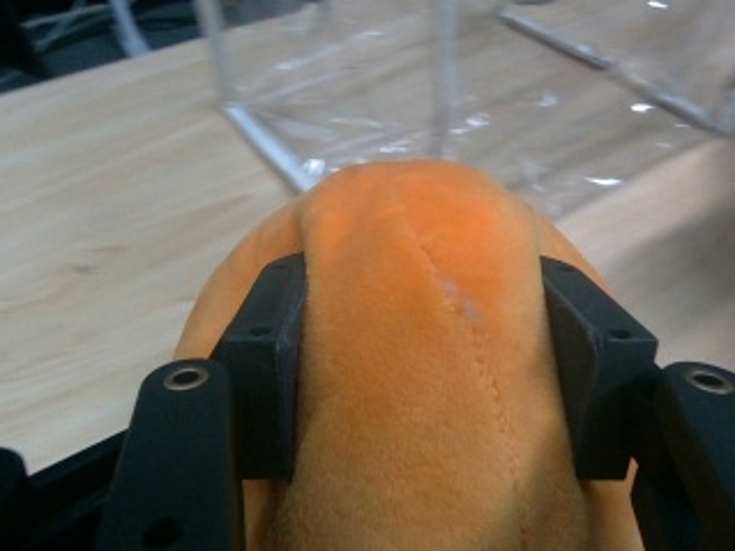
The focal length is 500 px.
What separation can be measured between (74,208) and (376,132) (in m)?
0.181

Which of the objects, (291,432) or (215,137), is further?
(215,137)

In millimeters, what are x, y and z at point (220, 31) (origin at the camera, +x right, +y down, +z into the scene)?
(-89, -147, 302)

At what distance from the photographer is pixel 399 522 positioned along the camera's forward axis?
7.2 cm

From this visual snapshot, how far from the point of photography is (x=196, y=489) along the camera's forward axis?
0.172 feet

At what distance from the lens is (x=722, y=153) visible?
0.979 ft

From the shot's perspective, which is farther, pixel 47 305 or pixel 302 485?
pixel 47 305

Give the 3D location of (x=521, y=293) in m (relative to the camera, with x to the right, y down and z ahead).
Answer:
(0.029, 0.003, 0.092)

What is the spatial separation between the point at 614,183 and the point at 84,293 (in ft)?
0.945

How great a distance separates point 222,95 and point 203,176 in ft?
0.251

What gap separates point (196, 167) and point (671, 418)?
0.288 m

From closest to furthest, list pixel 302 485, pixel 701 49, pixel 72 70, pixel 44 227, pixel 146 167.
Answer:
pixel 302 485 → pixel 44 227 → pixel 146 167 → pixel 701 49 → pixel 72 70

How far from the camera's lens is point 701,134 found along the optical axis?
1.018 ft

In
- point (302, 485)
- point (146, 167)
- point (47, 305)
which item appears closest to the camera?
point (302, 485)

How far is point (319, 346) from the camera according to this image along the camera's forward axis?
0.291 feet

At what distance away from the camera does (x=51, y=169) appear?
0.303 m

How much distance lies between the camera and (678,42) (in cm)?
38.3

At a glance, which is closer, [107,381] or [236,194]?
[107,381]

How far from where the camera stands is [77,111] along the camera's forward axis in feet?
1.119

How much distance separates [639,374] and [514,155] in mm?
246

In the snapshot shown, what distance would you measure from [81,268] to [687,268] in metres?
0.303

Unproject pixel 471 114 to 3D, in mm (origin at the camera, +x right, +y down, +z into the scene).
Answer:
(68, -106, 328)

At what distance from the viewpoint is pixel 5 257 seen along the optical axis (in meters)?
0.259
